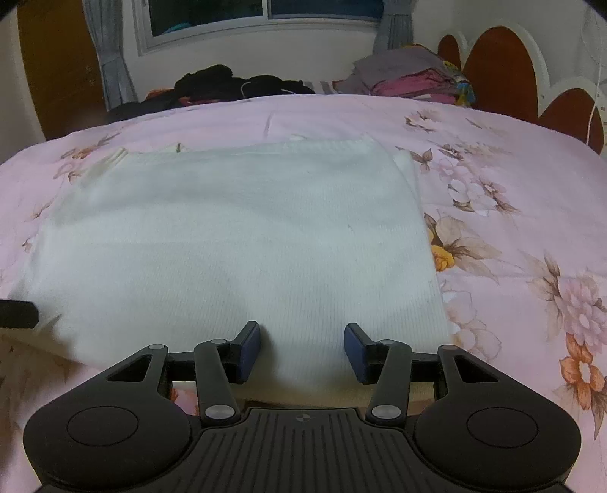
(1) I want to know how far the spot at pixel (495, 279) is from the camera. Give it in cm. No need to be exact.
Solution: 18 cm
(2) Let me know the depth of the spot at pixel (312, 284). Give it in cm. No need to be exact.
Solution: 18 cm
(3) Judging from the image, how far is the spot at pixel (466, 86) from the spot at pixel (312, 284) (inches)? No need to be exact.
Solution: 57 in
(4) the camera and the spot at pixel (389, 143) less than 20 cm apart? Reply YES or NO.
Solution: NO
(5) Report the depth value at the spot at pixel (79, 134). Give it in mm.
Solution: 445 mm
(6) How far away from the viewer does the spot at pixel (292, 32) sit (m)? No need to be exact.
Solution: 1.37 m
